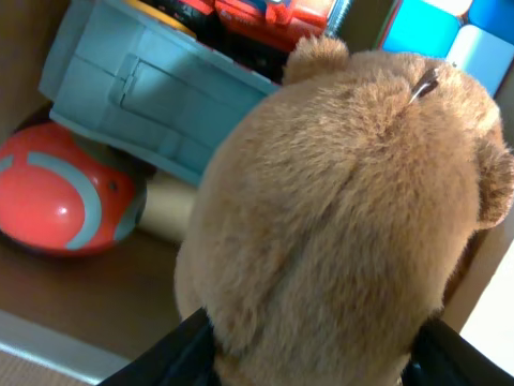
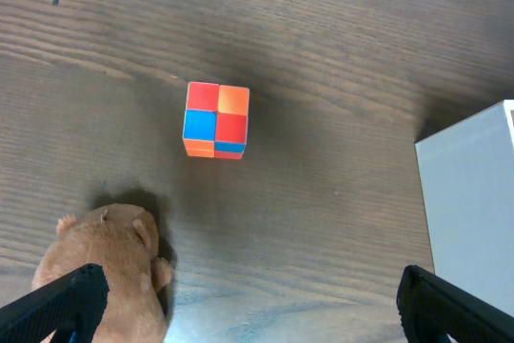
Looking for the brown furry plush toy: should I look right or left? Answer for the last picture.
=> left
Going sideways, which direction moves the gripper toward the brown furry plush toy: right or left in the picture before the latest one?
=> right
